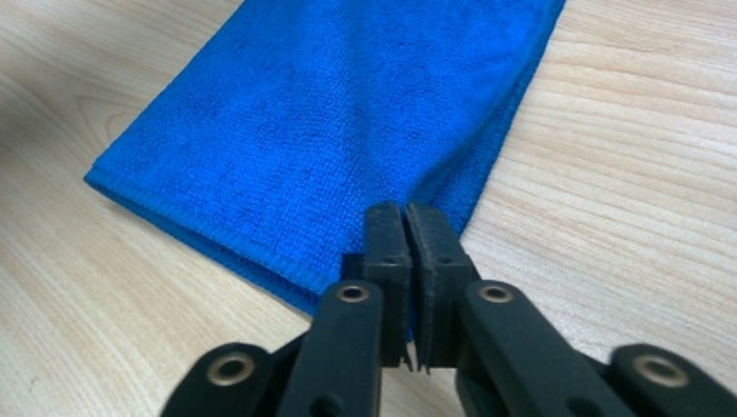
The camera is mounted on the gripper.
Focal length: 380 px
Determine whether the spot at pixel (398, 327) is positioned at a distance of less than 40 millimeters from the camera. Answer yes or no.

No

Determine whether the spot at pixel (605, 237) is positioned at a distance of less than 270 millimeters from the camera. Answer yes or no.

Yes

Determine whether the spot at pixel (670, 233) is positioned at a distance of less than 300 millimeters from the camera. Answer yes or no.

Yes

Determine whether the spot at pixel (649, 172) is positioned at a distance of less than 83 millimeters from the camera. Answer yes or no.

No

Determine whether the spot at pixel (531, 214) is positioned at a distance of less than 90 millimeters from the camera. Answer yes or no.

No

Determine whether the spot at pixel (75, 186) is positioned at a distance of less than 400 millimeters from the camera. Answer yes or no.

Yes

